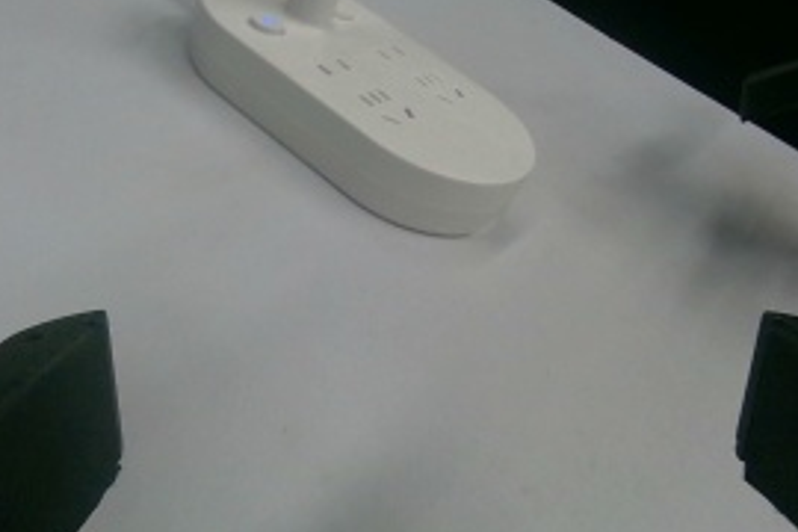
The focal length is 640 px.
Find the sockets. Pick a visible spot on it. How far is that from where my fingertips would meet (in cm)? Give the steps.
Where the fingertips would meet: pixel (424, 332), depth: about 11.4 cm
Sockets: pixel (394, 93), depth: about 28.0 cm
Forward = object depth - fingertip depth = 28.0 - 11.4 = 16.6 cm
Right of the fingertips: about 0.1 cm
Down from the fingertips: about -9.4 cm
Straight-line distance = sqrt(forward^2 + right^2 + down^2) = sqrt(16.6^2 + 0.1^2 + (-9.4)^2) = 19.1 cm
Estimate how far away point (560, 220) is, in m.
0.32
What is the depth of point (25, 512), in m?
0.07
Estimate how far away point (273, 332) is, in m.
0.21
